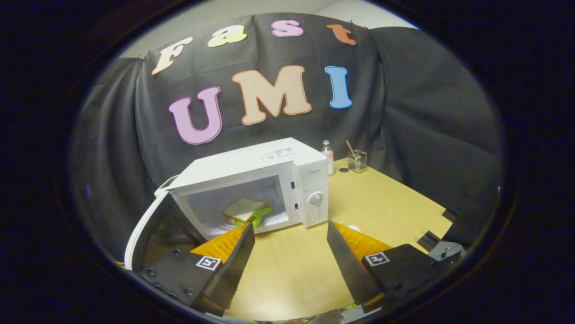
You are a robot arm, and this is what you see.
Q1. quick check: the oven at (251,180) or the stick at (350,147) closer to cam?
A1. oven

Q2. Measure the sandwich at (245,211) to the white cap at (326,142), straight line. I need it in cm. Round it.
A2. 51

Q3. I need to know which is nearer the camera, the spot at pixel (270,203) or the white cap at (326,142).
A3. spot at pixel (270,203)

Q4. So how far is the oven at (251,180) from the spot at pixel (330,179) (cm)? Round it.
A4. 46

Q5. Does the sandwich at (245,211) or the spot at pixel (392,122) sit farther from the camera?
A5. spot at pixel (392,122)

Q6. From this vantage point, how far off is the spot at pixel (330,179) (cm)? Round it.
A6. 69

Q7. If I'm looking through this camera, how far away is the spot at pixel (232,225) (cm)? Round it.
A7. 41

